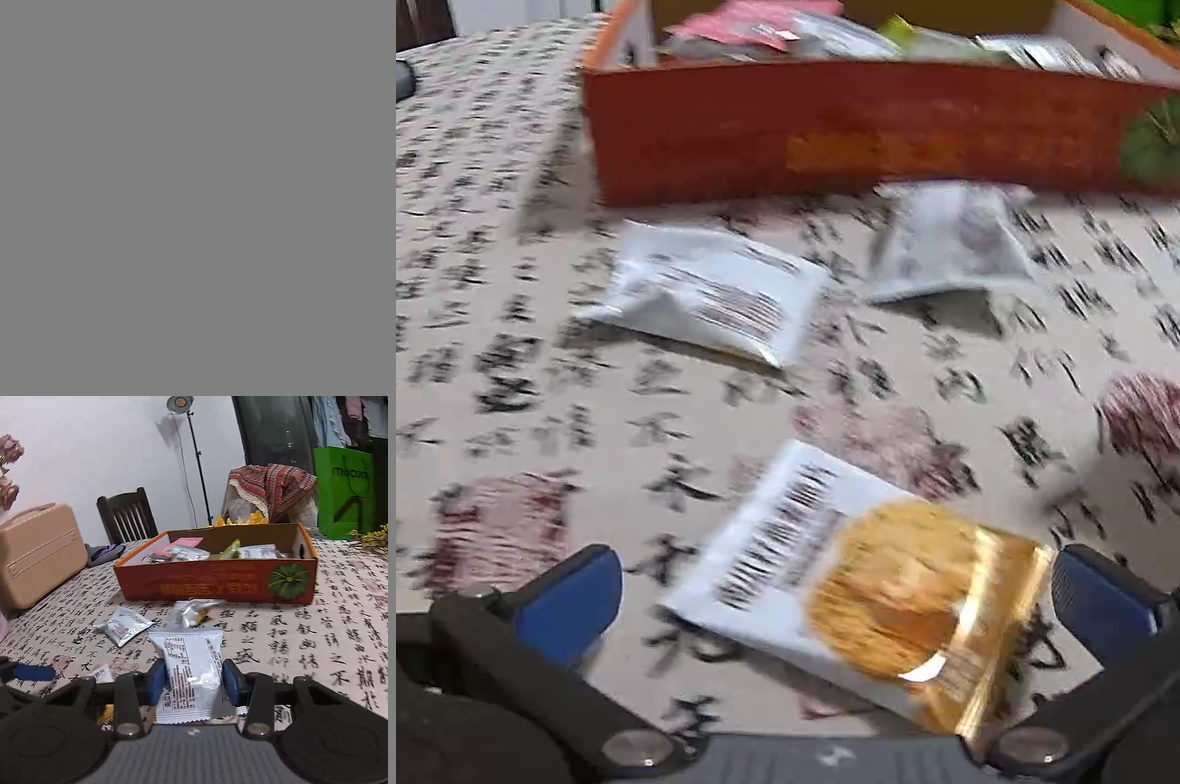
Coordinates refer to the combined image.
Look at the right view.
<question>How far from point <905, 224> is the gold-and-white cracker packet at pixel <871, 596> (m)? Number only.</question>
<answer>0.158</answer>
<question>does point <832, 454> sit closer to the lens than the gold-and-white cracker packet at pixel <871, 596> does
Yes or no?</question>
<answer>no</answer>
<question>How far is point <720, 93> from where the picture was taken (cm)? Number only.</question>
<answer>26.8</answer>
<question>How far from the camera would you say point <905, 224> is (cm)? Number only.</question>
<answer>25.9</answer>
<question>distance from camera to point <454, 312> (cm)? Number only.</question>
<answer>25.5</answer>
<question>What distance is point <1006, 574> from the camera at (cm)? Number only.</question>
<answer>15.8</answer>
